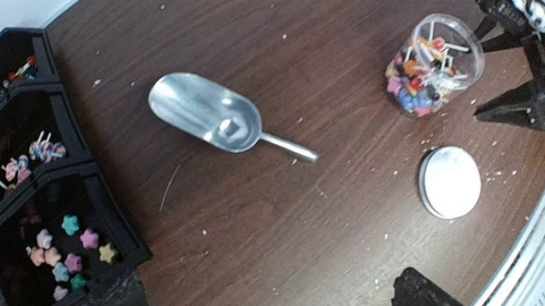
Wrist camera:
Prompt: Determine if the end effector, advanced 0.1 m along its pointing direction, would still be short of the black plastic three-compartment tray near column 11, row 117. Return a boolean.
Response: True

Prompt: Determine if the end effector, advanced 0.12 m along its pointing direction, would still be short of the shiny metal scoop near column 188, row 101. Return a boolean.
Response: True

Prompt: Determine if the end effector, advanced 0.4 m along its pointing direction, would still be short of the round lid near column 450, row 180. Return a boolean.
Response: False

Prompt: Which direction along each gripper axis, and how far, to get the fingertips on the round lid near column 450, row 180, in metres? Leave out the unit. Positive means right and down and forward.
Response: [0.211, 0.087, 0.192]

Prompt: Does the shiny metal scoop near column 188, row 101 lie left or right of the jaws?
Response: left

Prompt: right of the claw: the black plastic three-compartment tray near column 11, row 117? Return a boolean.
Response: False

